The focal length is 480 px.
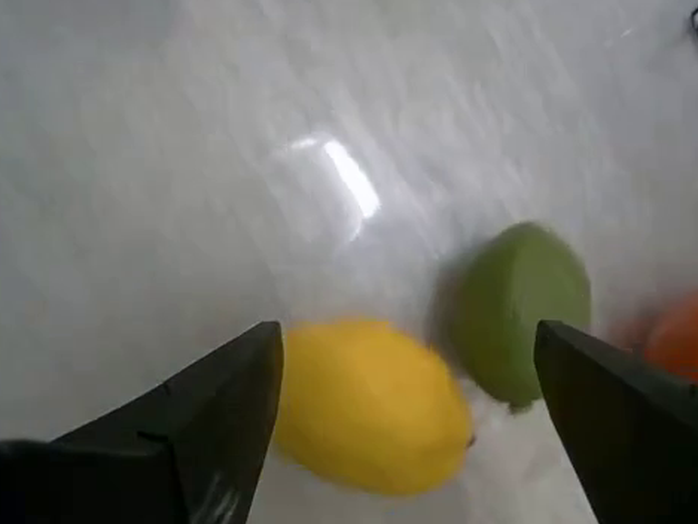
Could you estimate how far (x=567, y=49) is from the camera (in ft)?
0.666

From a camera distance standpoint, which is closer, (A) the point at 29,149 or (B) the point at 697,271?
(A) the point at 29,149

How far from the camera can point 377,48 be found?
0.191 m

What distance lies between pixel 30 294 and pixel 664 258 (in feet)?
0.823

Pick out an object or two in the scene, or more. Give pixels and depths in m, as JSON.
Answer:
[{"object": "lime", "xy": [523, 332], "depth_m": 0.153}, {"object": "lemon", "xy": [366, 404], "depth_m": 0.140}]

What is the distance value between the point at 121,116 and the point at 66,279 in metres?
0.061

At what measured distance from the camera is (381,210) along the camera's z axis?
0.618 feet

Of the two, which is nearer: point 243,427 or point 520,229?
point 243,427

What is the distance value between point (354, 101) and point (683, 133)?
148 millimetres

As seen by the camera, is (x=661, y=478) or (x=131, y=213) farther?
(x=131, y=213)

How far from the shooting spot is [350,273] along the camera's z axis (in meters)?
0.186

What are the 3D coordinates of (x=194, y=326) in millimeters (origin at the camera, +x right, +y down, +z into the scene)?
(-56, 24, 177)

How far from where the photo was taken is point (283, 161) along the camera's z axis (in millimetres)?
184

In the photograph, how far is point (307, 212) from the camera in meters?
0.185

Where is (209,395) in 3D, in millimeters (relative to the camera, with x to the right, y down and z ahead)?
(-20, 19, 71)

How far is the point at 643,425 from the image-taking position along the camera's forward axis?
0.227ft

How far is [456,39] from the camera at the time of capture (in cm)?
19.6

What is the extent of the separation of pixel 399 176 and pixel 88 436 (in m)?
0.150
